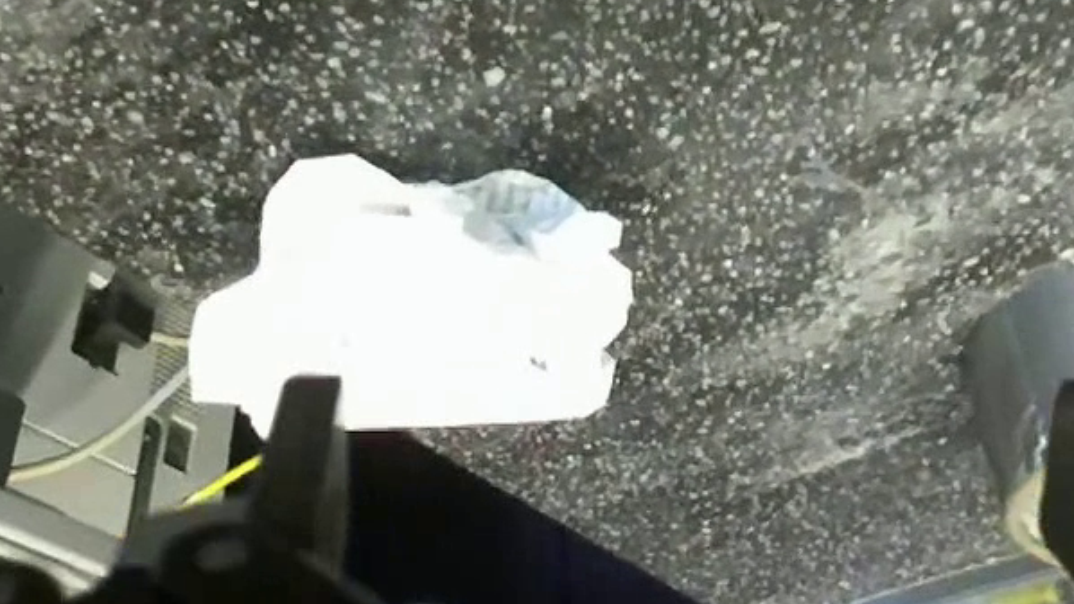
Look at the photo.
What's the real length of the white tissue, longest dimension?
A) 6.8 in B) 3.5 in
B
I'd like the distance from the camera to the white tissue.
A) 10.8 in B) 15.3 in
A
